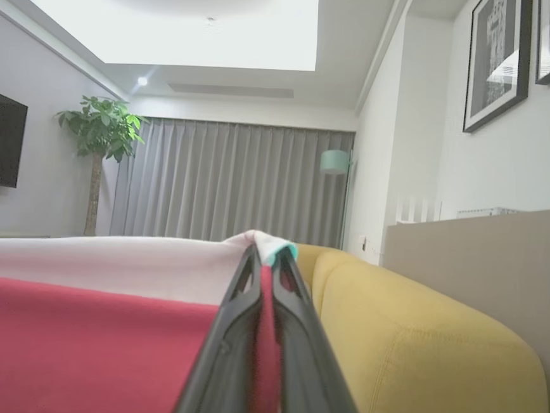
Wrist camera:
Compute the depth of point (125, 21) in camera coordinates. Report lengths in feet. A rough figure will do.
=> 9
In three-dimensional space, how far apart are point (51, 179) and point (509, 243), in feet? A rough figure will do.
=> 12
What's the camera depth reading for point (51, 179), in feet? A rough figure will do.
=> 10
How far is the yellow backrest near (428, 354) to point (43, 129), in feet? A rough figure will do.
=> 12
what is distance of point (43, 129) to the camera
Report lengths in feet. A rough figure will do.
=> 10
